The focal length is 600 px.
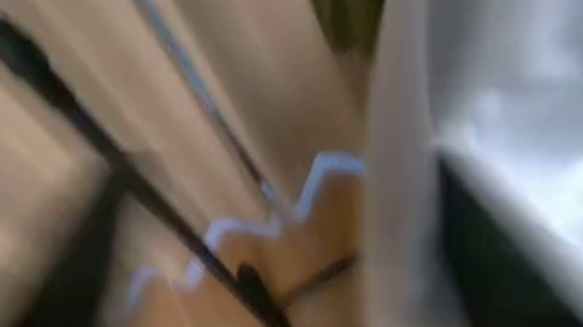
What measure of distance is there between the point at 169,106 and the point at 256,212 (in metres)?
0.340

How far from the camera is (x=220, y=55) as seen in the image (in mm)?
815

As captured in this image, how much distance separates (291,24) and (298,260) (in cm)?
48.2

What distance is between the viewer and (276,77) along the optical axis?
3.060 feet

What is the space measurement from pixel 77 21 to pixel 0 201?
349 mm

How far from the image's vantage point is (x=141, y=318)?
1.159 meters

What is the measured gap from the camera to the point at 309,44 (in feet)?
2.917

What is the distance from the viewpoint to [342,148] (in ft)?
3.742

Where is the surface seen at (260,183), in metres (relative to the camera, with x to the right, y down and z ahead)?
(-0.059, 0.036, 1.045)

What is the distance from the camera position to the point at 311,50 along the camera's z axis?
2.958ft

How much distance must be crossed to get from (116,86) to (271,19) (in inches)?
9.21

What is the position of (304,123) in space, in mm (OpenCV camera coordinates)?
(17, -70, 1049)

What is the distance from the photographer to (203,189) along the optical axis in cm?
100.8

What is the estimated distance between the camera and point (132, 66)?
0.750 meters

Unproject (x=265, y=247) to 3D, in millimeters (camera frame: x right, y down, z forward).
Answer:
(-56, 168, 1171)

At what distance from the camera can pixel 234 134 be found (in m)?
0.918
